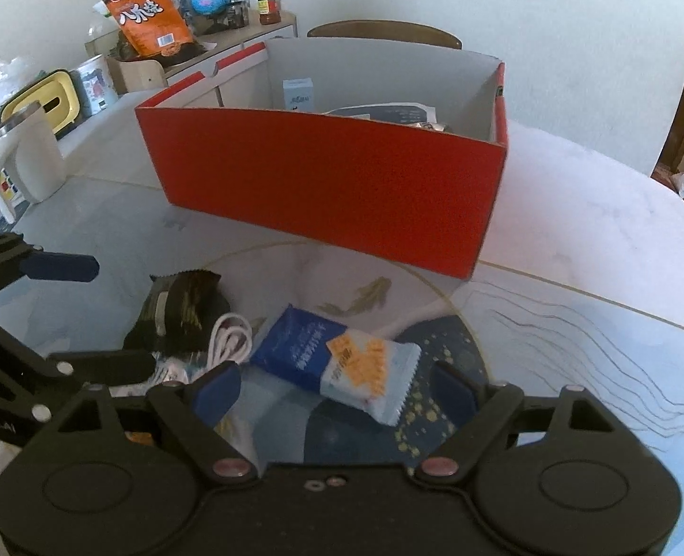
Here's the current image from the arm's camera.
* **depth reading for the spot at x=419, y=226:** 0.22m.
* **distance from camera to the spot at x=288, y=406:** 0.19m.
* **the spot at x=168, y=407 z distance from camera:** 0.07m.
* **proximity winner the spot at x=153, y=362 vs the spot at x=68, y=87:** The spot at x=153, y=362.
